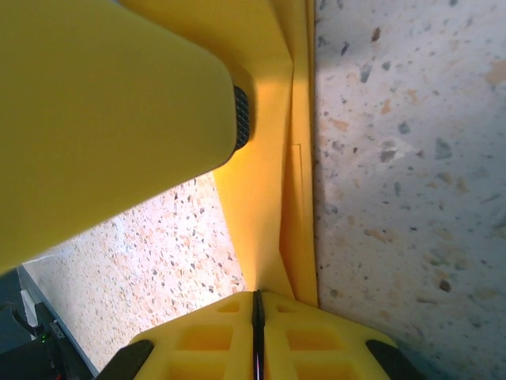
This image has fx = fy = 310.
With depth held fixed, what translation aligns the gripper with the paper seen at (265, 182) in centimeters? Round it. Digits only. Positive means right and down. (0, -4)
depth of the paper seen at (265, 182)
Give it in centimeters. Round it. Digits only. 8
